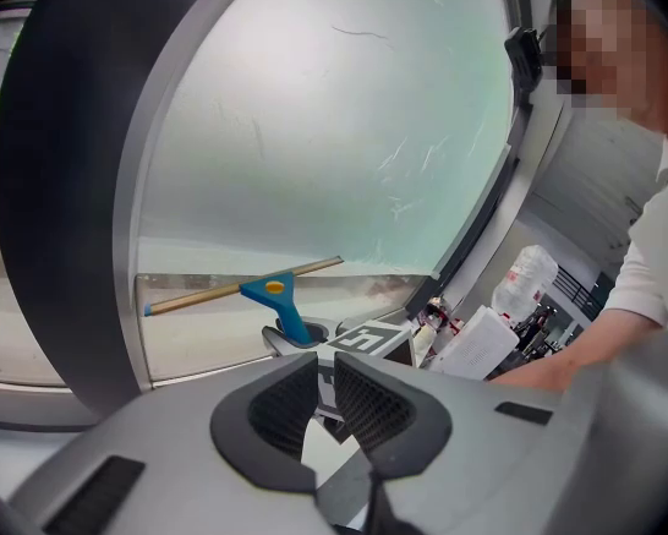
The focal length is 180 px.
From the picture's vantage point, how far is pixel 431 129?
355mm

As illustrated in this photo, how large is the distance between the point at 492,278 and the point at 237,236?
255.0 cm

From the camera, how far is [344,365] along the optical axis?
9.6 centimetres

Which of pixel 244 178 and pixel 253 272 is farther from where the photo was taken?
pixel 253 272

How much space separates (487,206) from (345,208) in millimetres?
1485

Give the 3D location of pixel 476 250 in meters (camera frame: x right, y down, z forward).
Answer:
(1.723, -0.201, 1.937)

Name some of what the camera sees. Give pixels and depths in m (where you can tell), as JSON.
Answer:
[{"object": "squeegee", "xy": [279, 300], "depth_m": 0.249}, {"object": "plastic bottle", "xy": [531, 280]}]

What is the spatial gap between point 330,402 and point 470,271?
8.088 feet

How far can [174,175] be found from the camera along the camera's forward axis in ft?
0.47

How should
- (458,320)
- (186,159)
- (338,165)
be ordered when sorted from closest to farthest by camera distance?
1. (186,159)
2. (338,165)
3. (458,320)

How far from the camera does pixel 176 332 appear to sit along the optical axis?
0.37 metres

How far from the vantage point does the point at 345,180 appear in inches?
11.81

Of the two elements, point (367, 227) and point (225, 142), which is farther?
point (367, 227)

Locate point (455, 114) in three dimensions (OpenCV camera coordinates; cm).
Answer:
(34.9, -42.8, 37.9)

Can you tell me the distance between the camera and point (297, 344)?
0.707ft

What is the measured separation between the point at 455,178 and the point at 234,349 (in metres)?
1.02

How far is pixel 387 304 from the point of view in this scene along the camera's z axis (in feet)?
4.68

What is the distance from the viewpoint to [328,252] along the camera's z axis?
1.271 feet
